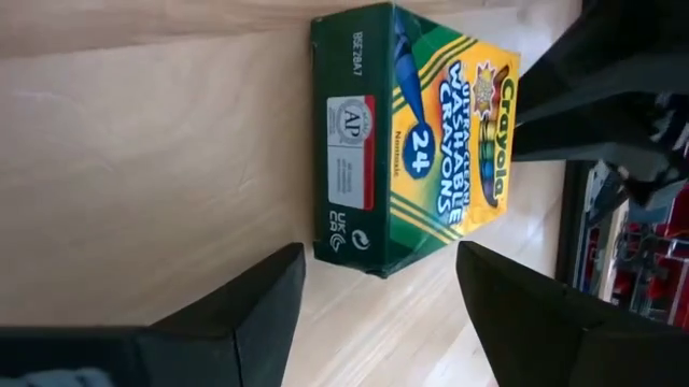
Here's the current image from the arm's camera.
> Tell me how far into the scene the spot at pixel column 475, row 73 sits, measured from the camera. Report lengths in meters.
0.121 meters.
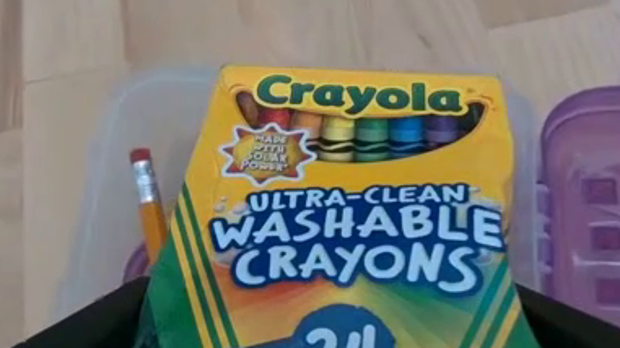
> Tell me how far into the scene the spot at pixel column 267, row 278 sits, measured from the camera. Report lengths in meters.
0.087 meters.
